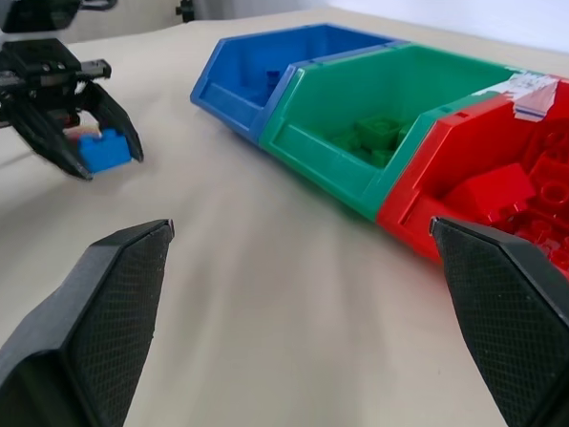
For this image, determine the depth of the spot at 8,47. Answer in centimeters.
Looks like 25.3 cm.
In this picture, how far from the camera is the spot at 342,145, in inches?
Around 12.2 in.
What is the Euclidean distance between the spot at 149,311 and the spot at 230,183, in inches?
Close to 8.5 in.
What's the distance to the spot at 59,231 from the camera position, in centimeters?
Looks like 25.0 cm.
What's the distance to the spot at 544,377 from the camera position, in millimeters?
I'd say 62 mm.
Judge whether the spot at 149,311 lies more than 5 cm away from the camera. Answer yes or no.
yes
